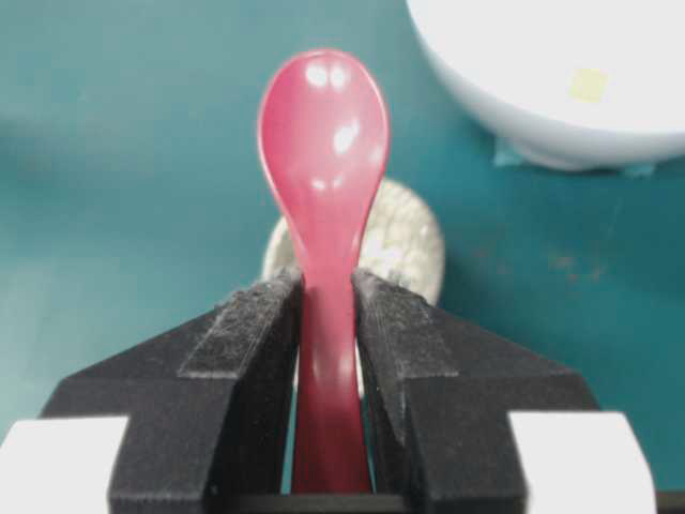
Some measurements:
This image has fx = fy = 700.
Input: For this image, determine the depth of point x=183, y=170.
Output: around 306mm
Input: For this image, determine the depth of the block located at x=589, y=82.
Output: around 295mm
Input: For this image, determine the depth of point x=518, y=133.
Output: around 245mm
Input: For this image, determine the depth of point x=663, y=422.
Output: around 238mm
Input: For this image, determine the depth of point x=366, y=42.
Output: around 350mm
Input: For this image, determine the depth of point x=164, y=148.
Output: around 313mm
